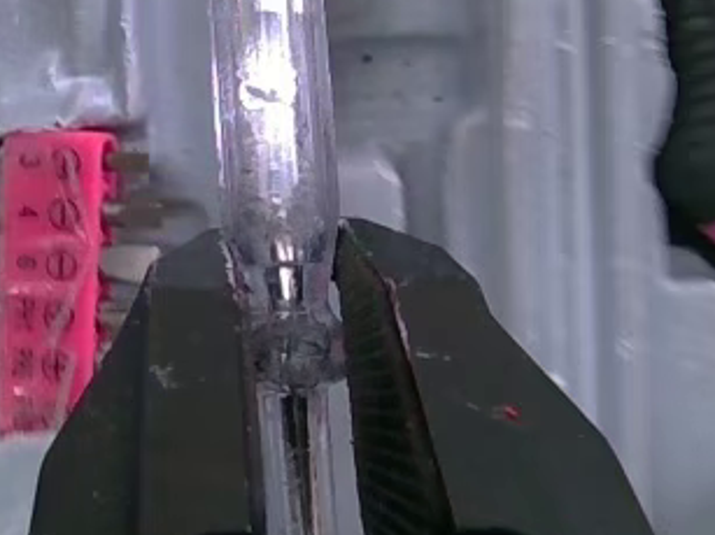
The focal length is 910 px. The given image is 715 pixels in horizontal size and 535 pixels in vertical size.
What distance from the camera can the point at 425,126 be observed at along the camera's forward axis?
133 millimetres

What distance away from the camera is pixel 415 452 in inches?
2.62

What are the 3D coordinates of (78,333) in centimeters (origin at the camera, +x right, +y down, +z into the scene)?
(-4.2, 1.0, 13.5)

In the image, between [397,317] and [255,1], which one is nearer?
[397,317]

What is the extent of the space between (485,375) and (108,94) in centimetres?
8.7

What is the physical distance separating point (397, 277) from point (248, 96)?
0.032m

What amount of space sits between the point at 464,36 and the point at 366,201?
0.027 m

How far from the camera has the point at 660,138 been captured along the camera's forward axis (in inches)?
5.18

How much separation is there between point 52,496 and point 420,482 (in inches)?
0.99

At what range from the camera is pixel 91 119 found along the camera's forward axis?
0.134m

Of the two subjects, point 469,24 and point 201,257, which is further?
point 469,24

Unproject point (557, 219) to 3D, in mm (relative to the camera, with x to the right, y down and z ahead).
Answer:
(27, -7, 131)

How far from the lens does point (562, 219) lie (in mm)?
131

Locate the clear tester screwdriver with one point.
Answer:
[257, 43]

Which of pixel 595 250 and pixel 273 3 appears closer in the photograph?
pixel 273 3

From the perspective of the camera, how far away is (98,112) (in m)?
0.135

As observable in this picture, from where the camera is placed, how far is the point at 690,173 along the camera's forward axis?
0.430ft

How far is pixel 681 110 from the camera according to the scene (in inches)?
5.17
